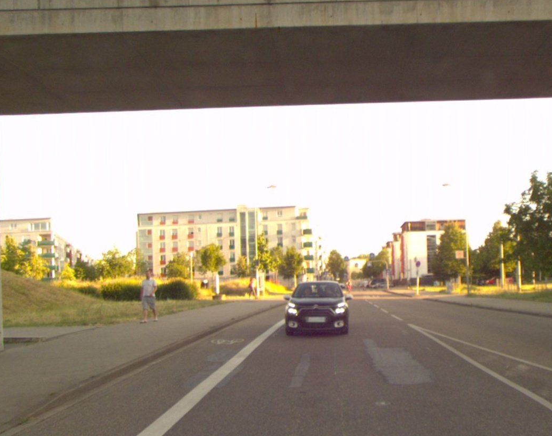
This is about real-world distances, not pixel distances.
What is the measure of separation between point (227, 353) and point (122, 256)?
6803cm

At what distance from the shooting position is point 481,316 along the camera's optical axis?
60.3 ft

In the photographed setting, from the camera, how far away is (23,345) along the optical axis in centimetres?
1193

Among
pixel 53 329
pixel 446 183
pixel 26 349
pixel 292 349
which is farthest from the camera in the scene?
pixel 446 183

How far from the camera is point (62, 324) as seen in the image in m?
17.0

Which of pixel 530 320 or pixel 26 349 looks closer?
pixel 26 349

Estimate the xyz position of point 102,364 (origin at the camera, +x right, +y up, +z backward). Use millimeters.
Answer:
(-3191, -2776, -9306)

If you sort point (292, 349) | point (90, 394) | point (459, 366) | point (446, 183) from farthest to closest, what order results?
point (446, 183), point (292, 349), point (459, 366), point (90, 394)

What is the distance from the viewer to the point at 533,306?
2110 cm

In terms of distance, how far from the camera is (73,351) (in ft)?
36.1

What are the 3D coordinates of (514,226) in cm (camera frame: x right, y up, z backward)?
(1432, -44, -2728)

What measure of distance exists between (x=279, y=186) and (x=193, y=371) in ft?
97.3

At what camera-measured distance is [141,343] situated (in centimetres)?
1182

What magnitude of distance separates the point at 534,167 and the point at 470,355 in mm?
21955

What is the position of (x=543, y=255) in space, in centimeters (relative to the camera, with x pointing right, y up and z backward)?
(1745, -237, -2927)

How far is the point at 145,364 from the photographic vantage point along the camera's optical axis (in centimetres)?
908

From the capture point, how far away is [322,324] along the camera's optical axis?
1199cm

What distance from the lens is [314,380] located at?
762 cm

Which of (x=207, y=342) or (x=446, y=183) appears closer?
(x=207, y=342)

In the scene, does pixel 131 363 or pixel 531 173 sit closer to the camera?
pixel 131 363

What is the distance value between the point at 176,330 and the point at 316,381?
315 inches

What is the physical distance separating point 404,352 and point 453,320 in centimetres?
811

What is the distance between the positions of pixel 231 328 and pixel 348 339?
5.02m
